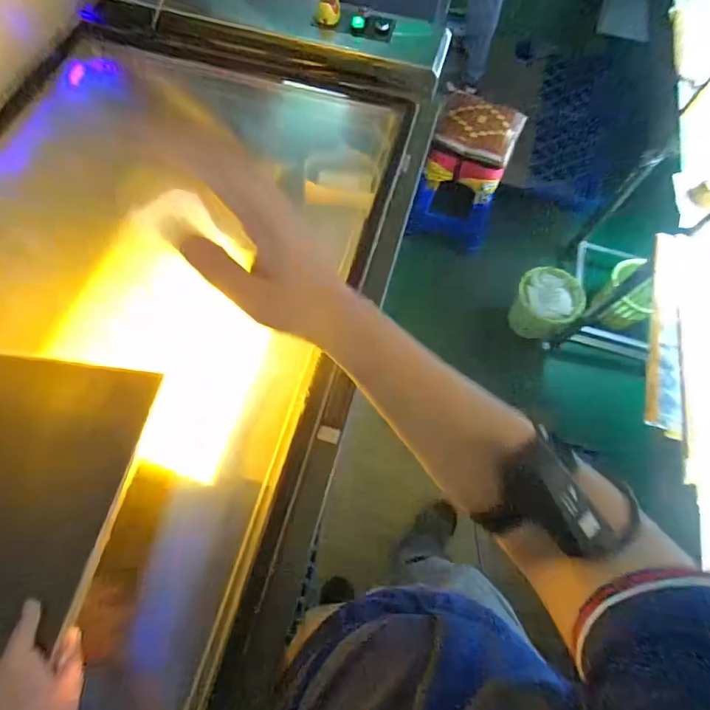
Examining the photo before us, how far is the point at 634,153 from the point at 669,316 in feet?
3.39

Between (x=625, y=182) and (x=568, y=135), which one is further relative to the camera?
(x=568, y=135)

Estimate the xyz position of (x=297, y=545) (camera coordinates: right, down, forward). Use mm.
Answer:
(-81, 268, 581)

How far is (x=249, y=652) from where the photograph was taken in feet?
1.72

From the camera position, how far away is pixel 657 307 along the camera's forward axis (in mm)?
1024

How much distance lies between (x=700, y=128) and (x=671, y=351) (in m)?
0.80

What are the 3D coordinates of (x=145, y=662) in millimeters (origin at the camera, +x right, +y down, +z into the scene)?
(-268, 392, 527)

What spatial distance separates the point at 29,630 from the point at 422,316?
6.067ft

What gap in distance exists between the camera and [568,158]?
6.528ft

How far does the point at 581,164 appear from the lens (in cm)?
193.3

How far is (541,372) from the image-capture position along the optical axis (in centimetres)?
187.2

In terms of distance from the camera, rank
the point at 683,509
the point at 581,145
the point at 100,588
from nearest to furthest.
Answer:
the point at 100,588 < the point at 683,509 < the point at 581,145

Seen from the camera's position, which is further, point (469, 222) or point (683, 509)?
point (469, 222)

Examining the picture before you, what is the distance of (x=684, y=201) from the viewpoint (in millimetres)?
1162

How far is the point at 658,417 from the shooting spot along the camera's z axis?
0.93m

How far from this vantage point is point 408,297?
81.04 inches

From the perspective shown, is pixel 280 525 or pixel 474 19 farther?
pixel 474 19

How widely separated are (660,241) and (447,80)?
4.991 ft

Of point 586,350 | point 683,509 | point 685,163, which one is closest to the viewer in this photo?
point 683,509

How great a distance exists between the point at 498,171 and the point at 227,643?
170.9 centimetres

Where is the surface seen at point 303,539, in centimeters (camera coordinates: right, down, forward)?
(-7.3, 26.2, 58.6)

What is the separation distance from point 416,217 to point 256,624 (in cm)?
172.3

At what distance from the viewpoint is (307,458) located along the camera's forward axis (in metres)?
0.62
